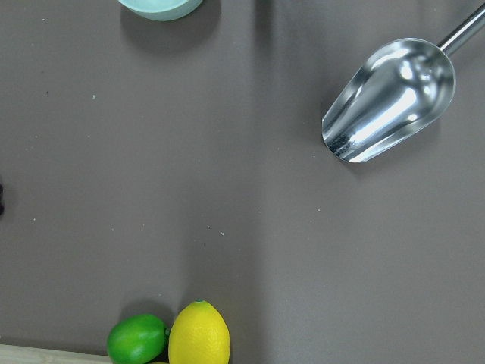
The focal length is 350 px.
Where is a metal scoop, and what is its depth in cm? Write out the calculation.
Position in the image: (390, 102)
Edge pixels: (388, 44), (432, 122)
Size in pixels = √((432 − 388)² + (122 − 44)²) = 90 px
Actual size ≈ 9.7 cm
Depth = focal length × actual size / size in pixels = 350 × 9.7 / 90 = 37.7 cm
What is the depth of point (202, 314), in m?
0.383
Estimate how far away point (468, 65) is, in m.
0.407
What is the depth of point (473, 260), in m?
0.390
